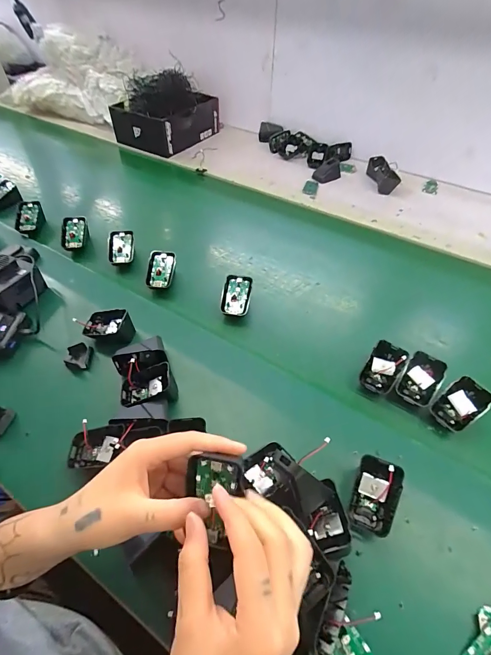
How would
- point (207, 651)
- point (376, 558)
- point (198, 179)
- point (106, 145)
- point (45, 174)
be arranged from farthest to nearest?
point (45, 174) > point (106, 145) > point (198, 179) > point (376, 558) > point (207, 651)

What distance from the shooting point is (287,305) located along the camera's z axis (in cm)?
59.6

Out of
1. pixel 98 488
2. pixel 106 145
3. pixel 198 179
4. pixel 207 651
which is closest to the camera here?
pixel 207 651

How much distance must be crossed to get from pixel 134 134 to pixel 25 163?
59.1 centimetres

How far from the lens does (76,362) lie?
1.538ft

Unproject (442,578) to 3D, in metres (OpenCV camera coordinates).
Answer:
(0.189, 0.240, 0.323)

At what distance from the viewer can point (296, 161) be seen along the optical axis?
0.89m

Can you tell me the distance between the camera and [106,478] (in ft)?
0.87

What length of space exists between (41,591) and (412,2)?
1.45 m

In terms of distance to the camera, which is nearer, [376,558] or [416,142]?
[376,558]

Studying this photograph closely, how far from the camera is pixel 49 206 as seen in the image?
124.9 centimetres

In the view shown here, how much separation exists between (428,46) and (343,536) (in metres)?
1.33

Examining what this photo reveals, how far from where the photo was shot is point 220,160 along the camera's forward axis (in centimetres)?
90.9

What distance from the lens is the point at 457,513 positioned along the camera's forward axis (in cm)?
36.1

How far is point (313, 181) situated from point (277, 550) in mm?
803

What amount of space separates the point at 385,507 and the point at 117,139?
105.2 cm

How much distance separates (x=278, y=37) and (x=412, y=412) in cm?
90.8

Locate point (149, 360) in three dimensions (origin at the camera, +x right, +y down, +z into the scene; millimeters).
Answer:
(-131, 45, 461)

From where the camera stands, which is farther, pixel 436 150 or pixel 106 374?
pixel 436 150

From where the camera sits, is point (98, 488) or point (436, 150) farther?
point (436, 150)

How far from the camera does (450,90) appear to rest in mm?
1104

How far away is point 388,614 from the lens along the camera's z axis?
30.8 cm

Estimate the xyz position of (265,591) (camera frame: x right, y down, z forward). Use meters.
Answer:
(0.012, 0.151, 0.192)
